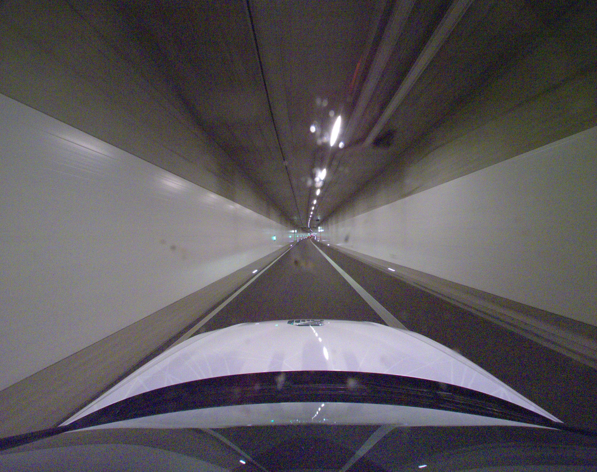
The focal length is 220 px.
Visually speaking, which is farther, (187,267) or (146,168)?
(187,267)

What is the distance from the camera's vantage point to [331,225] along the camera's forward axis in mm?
36897

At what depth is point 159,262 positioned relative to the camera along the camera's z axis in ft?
15.6

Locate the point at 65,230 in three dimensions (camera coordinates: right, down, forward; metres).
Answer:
(-3.09, -0.05, 2.91)

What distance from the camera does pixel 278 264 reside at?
1171 cm

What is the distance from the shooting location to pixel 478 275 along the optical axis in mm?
5730

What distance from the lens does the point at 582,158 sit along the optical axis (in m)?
3.54

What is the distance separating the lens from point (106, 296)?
345 centimetres

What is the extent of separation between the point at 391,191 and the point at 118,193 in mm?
10726

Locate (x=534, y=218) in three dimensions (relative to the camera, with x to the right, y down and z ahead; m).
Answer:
(4.46, -0.30, 4.30)

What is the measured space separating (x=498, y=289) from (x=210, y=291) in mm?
7084

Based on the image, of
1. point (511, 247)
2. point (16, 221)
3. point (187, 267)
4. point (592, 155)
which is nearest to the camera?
point (16, 221)

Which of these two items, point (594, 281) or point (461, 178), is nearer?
point (594, 281)

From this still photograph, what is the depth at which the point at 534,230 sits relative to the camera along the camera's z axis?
4316 millimetres

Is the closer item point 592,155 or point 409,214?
point 592,155

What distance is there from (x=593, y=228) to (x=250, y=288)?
6850mm

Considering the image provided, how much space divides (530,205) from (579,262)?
1.25 m

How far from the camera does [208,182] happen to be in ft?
24.0

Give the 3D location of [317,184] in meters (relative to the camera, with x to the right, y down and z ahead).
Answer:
(1.03, -3.46, 15.57)

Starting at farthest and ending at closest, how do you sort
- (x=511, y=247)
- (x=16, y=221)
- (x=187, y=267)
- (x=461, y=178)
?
1. (x=461, y=178)
2. (x=187, y=267)
3. (x=511, y=247)
4. (x=16, y=221)

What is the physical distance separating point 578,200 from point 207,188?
8.40m

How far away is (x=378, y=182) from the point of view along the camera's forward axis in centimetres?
1298

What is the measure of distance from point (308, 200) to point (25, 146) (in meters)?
20.3
